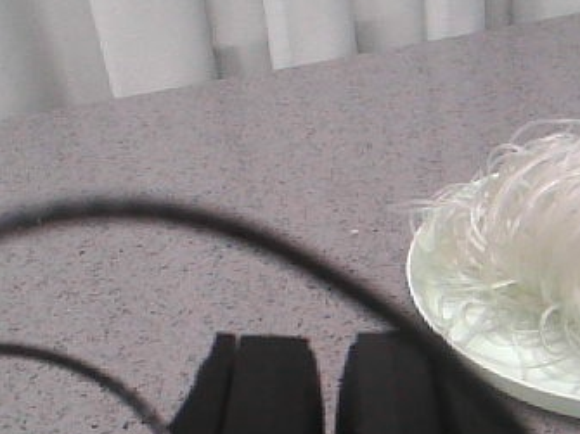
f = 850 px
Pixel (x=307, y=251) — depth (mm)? Roughly 452mm.
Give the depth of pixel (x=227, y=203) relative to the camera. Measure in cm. Roughly 51.1cm.
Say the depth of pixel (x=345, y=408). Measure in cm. Roughly 10.6cm.
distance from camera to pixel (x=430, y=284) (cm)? Roughly 39.0cm.
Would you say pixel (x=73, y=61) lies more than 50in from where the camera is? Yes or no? No.
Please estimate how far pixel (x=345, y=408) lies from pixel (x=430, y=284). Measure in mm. Roughly 291mm.
